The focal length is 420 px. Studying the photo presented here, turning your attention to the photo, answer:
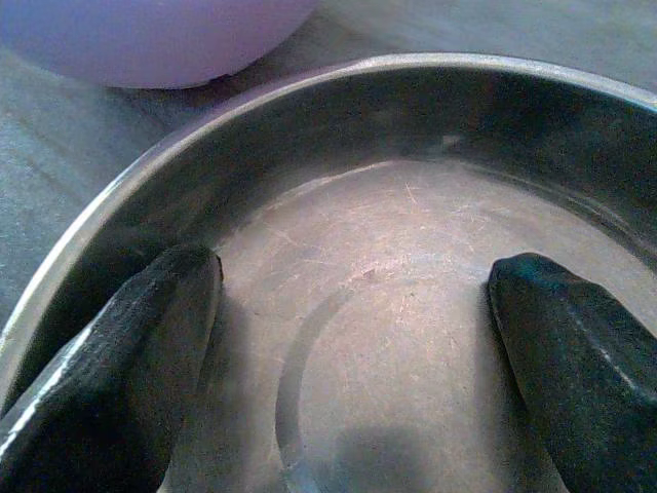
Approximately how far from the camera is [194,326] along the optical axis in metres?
0.082

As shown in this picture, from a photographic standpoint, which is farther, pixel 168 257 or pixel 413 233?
pixel 413 233

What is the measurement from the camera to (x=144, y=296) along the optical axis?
2.76 inches

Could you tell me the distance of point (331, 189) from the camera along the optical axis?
11.4 cm

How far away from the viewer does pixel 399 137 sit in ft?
0.362

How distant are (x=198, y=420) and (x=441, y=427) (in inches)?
2.02

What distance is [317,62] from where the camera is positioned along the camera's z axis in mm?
133

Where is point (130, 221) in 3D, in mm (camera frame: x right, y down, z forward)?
(-41, -4, 86)

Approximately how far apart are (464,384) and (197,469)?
0.058 meters

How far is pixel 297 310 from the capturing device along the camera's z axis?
0.100 metres

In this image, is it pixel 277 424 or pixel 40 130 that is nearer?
pixel 277 424

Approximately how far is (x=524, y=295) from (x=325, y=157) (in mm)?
59

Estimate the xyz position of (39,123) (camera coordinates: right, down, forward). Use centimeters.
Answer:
(-8.9, -3.7, 12.8)

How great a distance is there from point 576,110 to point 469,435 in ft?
0.255

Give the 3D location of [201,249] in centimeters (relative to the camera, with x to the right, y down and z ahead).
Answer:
(-2.8, 0.1, 9.1)

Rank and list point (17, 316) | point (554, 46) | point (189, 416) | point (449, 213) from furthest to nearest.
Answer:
point (554, 46) → point (449, 213) → point (189, 416) → point (17, 316)

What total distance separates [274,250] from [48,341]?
5.2 cm

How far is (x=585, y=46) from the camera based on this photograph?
0.436 feet

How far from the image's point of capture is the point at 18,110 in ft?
0.431

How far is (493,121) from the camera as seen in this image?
0.103 meters

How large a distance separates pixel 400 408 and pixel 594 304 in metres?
0.043

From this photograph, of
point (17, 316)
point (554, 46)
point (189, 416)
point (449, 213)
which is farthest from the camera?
point (554, 46)

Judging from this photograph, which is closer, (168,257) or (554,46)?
(168,257)
